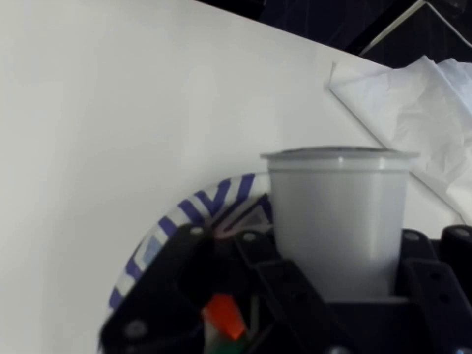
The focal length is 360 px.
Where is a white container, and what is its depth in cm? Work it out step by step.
Pixel: (339, 185)
Opposite edges: (274, 224), (402, 224)
Apparent span = 402 - 274 = 128 px
True span: about 4.2 cm
Depth = focal length * true span / apparent span = 360 * 4.2 / 128 = 11.8 cm
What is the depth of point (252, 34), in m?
0.22
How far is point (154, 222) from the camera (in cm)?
18.1
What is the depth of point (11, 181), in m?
0.16
